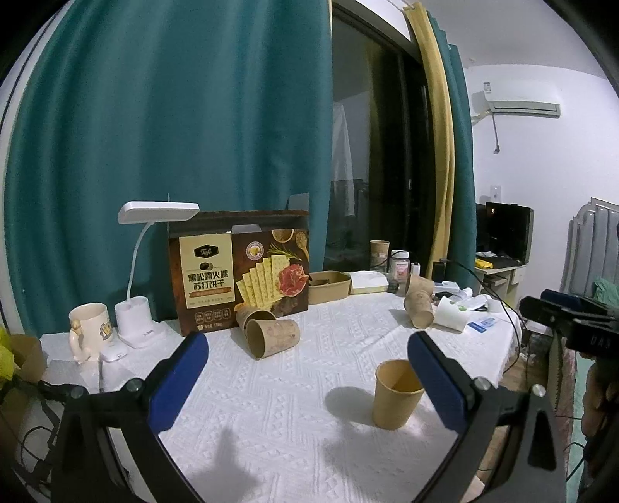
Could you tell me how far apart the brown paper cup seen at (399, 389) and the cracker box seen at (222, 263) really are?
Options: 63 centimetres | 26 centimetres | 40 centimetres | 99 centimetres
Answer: 40 centimetres
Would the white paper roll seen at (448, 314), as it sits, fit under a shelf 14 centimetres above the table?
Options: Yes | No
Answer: Yes
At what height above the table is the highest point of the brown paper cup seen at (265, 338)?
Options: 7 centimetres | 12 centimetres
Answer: 7 centimetres
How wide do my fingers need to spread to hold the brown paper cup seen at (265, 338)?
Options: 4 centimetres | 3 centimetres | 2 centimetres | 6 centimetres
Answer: 6 centimetres
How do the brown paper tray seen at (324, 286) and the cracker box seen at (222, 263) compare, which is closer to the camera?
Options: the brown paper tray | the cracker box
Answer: the cracker box
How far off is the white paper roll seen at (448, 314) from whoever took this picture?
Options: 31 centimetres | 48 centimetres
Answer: 48 centimetres
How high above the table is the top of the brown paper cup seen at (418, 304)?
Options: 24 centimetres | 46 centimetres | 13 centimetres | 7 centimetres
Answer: 7 centimetres
